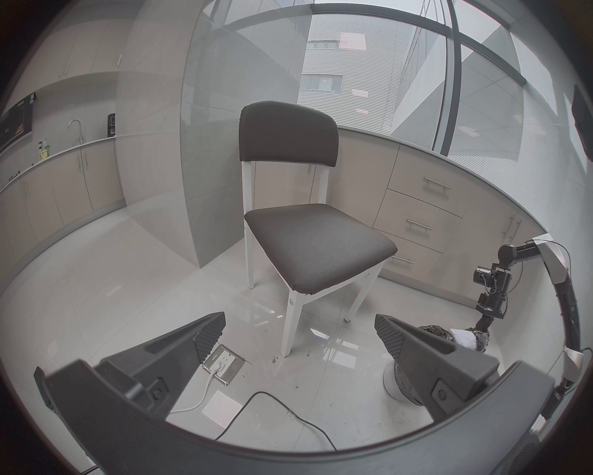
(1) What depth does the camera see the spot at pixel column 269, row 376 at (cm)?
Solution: Approximately 45.0 centimeters.
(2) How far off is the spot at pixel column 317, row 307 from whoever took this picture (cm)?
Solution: 74.0 centimeters.
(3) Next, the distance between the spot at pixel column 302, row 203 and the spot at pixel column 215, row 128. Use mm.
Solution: That's roughly 595 millimeters.
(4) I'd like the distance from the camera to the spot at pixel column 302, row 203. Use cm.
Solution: Its depth is about 91.8 centimeters.
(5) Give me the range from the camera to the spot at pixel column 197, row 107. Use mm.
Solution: About 455 millimeters from the camera.
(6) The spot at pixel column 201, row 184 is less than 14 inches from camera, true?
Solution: no
